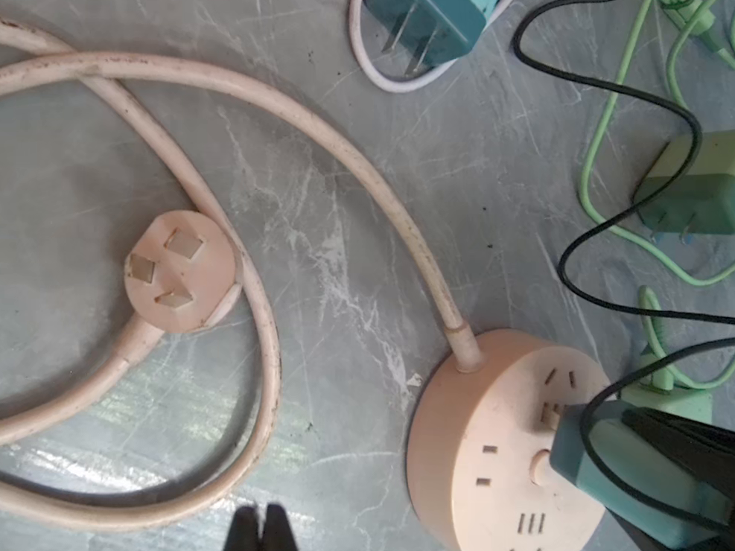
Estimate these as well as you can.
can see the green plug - Yes.
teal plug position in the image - (654,460)
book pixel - Not in this picture.
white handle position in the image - No white handle in this image.
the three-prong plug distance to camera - 15 cm.
